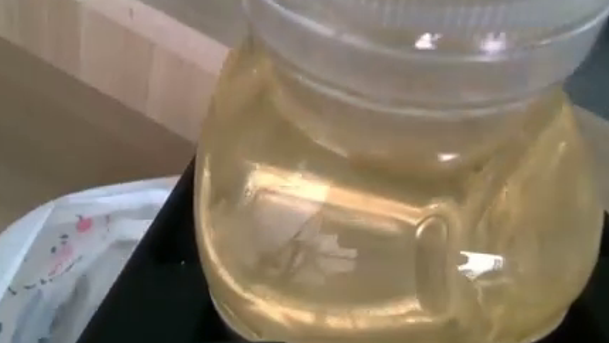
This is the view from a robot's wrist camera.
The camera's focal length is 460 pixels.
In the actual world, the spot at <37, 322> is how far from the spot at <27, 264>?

~0.045 meters

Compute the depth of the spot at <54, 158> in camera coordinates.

~0.476 meters

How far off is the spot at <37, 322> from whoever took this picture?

~0.325 meters

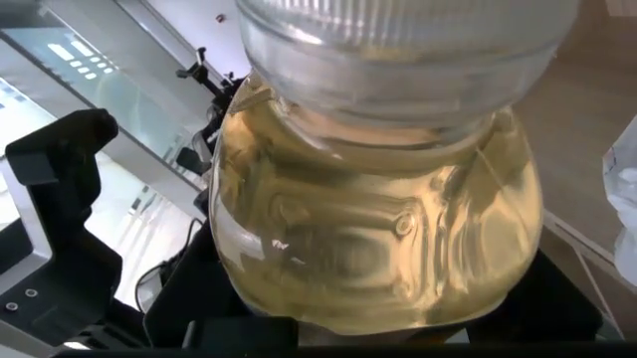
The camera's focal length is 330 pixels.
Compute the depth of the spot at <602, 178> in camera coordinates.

~0.503 meters

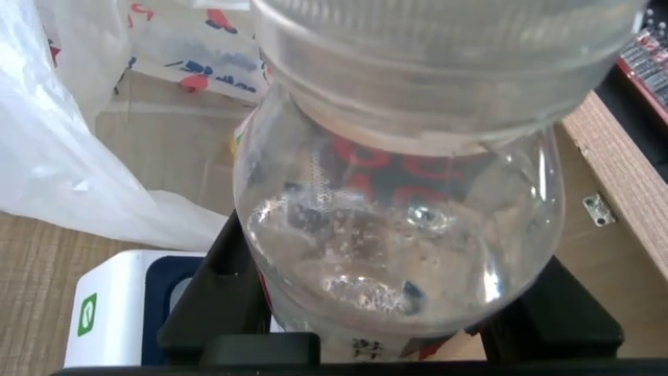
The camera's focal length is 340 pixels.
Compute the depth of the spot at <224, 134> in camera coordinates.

~0.320 meters

